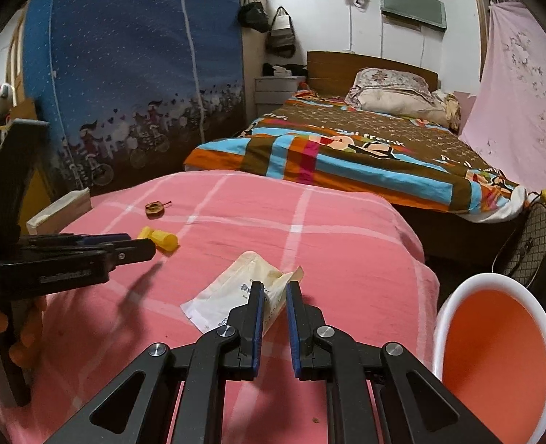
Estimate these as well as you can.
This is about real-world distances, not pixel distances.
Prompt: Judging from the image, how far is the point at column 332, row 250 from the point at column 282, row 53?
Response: Measured in 3D, the distance from the point at column 332, row 250 to the point at column 282, row 53 is 2610mm.

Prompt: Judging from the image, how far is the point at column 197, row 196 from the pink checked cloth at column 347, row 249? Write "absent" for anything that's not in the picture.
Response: The distance separating the point at column 197, row 196 and the pink checked cloth at column 347, row 249 is roughly 180mm.

